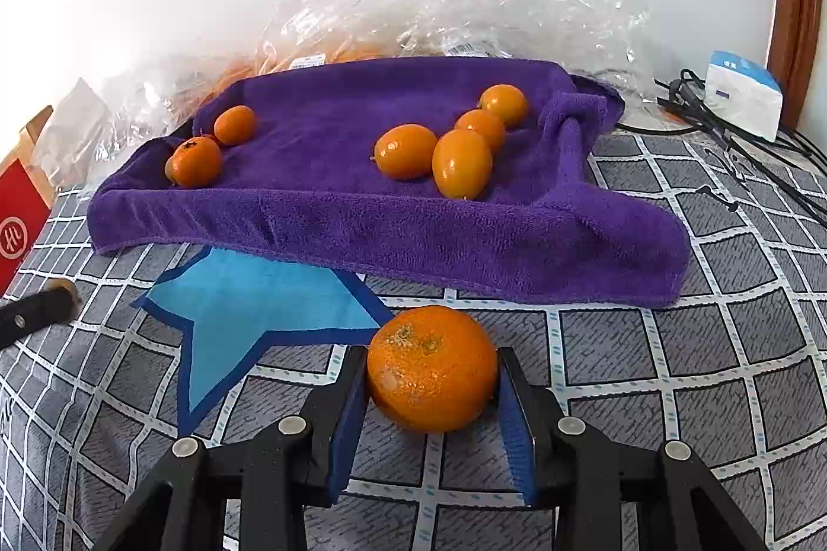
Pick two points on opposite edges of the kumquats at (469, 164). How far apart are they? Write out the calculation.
Physical size ≈ 3.1 cm
Edges: (432, 160), (492, 167)
Size in the image = √((492 - 432)² + (167 - 160)²) = 60 px
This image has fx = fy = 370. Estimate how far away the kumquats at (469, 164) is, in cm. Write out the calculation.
Depth = focal length · physical size / size in the image = 370 · 3.1 / 60 = 19.1 cm
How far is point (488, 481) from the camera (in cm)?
10.0
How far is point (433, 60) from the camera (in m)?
0.279
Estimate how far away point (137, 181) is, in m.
0.219
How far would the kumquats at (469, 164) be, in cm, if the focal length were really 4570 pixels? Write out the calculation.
Depth = focal length · physical size / size in the image = 4570 · 3.1 / 60 = 236.1 cm
